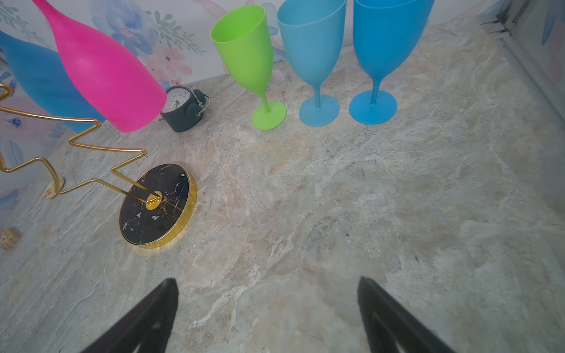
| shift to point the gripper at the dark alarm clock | 16.7 centimetres left, then 3.0 centimetres up |
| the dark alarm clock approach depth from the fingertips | 38.7 centimetres |
